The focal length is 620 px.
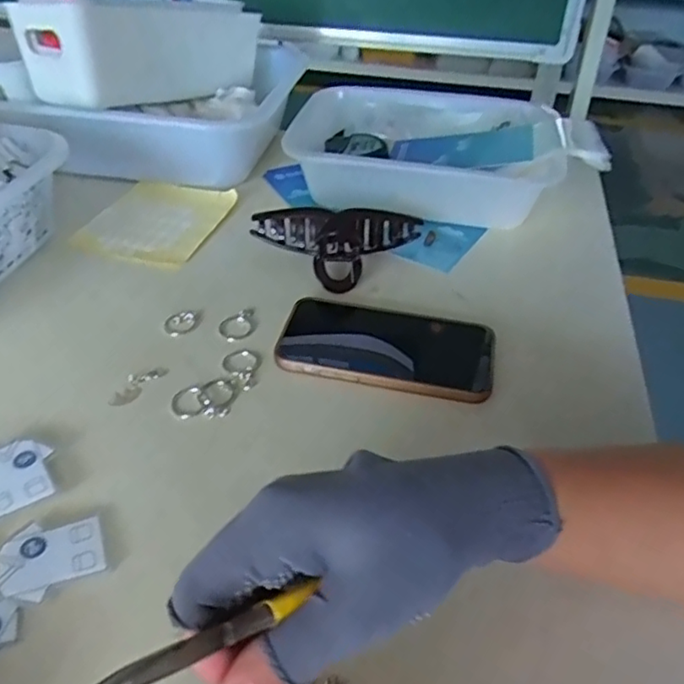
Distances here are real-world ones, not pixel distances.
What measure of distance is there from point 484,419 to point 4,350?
331mm

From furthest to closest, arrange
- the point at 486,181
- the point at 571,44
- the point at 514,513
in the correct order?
the point at 571,44
the point at 486,181
the point at 514,513

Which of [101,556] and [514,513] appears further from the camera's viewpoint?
[101,556]

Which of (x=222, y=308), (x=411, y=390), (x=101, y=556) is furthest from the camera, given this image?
(x=222, y=308)

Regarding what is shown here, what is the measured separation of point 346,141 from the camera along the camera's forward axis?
64.5 cm

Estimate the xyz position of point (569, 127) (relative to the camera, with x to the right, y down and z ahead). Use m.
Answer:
(0.231, -0.218, 0.630)

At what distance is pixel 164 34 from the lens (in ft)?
2.001

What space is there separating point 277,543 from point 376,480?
43 millimetres

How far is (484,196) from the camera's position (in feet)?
1.796

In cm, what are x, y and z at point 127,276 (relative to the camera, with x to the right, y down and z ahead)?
(-17.4, -5.3, 50.5)

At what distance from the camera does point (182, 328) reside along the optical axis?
0.460 m

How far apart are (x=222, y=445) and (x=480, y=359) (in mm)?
188

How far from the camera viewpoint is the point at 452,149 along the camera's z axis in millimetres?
624

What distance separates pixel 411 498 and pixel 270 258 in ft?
1.110

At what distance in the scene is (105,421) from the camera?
1.271 feet

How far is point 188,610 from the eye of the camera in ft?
0.680

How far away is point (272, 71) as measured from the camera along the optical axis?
0.738m

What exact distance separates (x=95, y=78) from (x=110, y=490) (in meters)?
0.381

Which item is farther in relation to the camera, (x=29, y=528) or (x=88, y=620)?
(x=29, y=528)

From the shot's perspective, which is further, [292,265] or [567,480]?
[292,265]

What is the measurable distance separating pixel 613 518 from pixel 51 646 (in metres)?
0.260

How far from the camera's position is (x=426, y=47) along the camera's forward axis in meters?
0.973

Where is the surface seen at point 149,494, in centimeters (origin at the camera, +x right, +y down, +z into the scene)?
(-10.8, 8.6, 34.9)
